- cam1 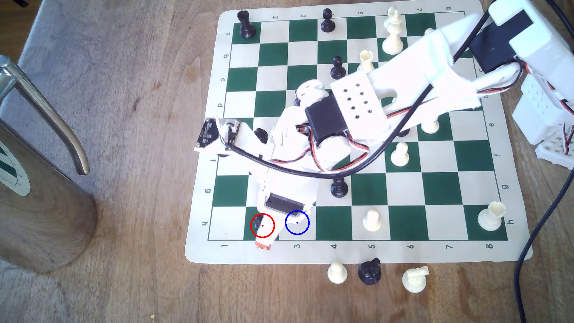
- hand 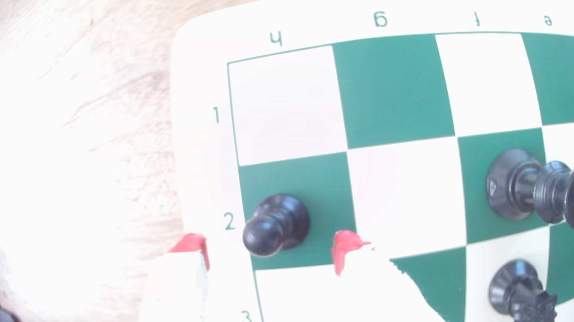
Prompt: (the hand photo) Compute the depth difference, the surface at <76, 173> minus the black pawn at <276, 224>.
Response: 4.2 cm

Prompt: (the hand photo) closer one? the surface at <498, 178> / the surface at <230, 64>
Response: the surface at <498, 178>

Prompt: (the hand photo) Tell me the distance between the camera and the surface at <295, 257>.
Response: 12.3 cm

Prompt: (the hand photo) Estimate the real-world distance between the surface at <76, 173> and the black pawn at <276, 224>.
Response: 10.7 cm

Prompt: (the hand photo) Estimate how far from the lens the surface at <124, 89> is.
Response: 13.5 cm

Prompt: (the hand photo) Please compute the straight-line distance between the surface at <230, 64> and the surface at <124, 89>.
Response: 4.9 cm

